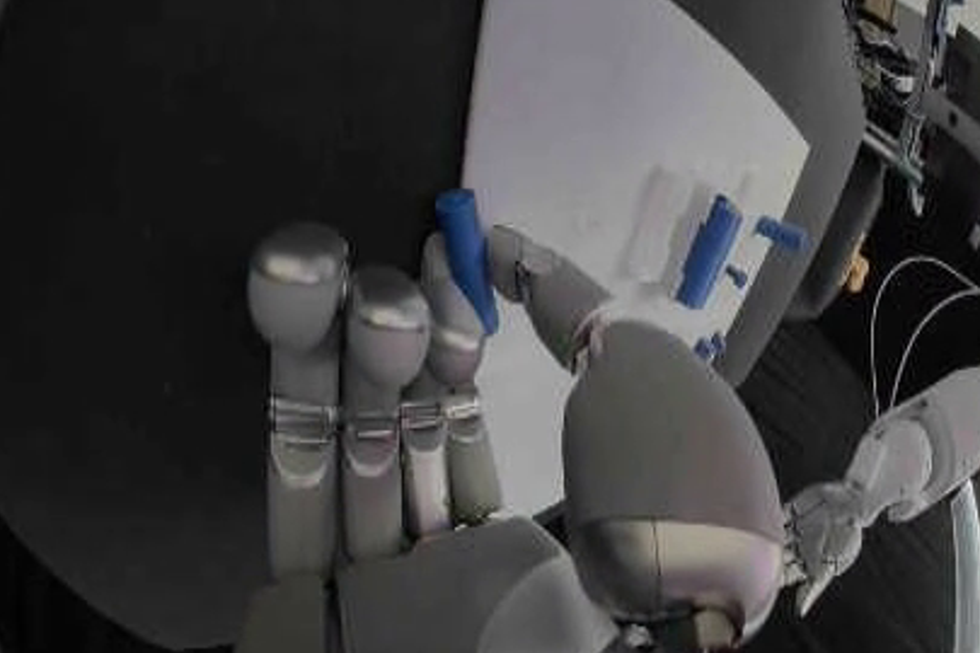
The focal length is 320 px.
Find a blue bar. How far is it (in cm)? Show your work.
Location: (717, 235)
Edge pixels: (685, 305), (730, 204)
Span in the image = √((730 − 685)² + (305 − 204)²) = 111 px
Real span ≈ 5.9 cm
Distance = focal length × real span / span in the image = 320 × 5.9 / 111 = 17.0 cm
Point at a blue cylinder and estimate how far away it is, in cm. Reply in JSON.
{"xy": [458, 218], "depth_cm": 10.7}
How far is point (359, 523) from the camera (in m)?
0.08
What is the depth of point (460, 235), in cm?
11.0
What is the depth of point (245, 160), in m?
0.08
